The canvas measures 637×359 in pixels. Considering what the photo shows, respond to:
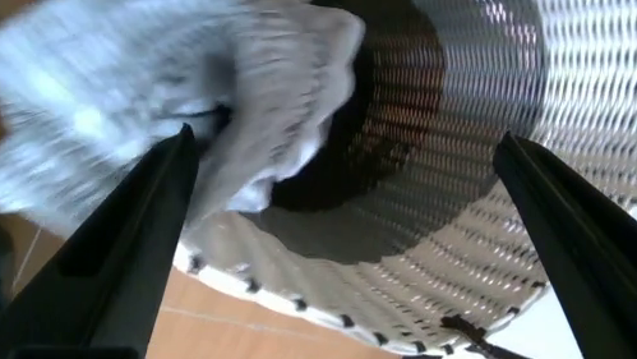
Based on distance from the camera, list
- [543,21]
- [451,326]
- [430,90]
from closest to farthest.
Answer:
[451,326] < [543,21] < [430,90]

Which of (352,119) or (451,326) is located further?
(352,119)

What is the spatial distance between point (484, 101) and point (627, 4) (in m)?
0.20

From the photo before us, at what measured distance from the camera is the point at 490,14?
1.721ft

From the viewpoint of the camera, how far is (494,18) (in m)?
0.53

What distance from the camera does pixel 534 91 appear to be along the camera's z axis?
535mm

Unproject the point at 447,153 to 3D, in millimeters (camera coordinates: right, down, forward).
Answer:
(187, -37, 602)

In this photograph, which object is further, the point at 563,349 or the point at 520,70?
the point at 563,349

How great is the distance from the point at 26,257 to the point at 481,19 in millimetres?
685

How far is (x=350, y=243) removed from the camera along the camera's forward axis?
48.8 centimetres

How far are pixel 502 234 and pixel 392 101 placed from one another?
13.52 inches

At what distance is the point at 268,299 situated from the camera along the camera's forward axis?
0.769 ft

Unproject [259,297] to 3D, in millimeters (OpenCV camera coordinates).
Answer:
(-32, 64, 231)

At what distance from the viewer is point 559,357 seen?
774mm

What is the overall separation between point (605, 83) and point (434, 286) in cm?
31.6

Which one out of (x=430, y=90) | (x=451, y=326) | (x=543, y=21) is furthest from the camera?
(x=430, y=90)

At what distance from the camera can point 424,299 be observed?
373 millimetres

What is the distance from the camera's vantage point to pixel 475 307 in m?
0.35

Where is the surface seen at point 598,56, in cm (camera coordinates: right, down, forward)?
(31.7, -13.9, 46.5)

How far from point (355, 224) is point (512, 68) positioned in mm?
293

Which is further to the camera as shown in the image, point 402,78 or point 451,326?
point 402,78

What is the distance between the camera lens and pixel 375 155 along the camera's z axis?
2.256 feet

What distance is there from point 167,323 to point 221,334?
98 millimetres
